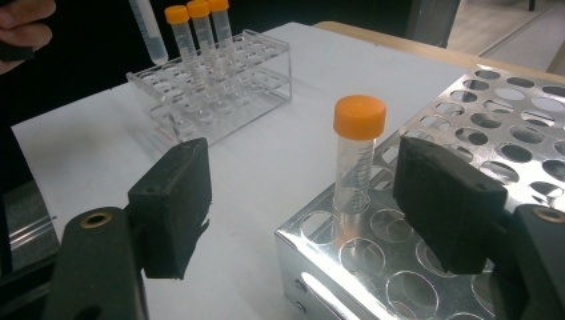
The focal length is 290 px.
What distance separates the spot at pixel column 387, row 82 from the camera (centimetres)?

Close to 38.8 cm.

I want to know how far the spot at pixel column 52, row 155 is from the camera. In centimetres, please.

31.6 cm from the camera.

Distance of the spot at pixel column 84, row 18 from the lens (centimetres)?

Its depth is about 78.2 cm.

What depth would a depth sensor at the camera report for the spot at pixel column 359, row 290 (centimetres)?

About 11.8 cm from the camera.

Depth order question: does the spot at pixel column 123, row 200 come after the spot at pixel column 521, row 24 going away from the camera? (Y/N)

N

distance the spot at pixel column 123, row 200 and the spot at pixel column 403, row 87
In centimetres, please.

I'd say 34.8 cm.

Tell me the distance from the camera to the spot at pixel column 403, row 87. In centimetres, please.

The depth is 37.6 cm.

